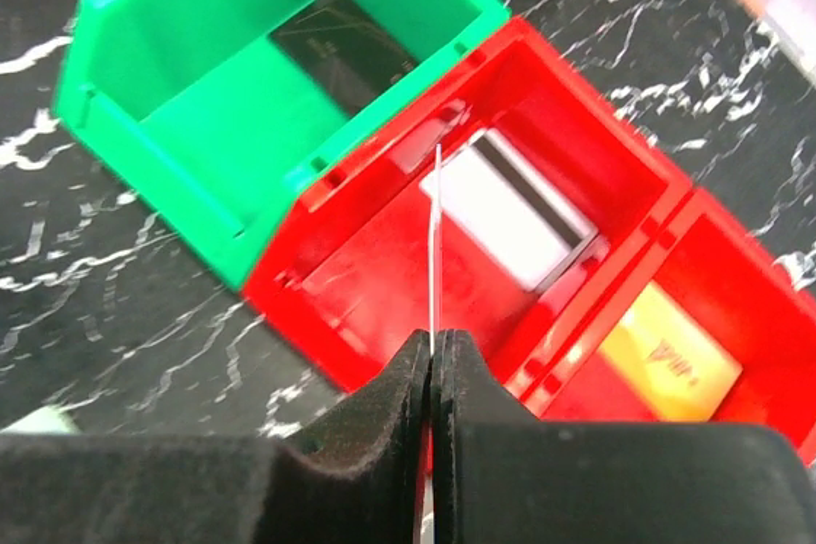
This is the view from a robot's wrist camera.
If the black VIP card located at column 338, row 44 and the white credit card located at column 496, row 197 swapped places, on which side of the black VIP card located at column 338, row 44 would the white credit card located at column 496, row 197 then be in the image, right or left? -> left
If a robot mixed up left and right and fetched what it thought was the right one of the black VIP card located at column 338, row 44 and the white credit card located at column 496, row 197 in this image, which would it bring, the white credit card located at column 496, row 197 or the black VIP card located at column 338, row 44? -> the black VIP card
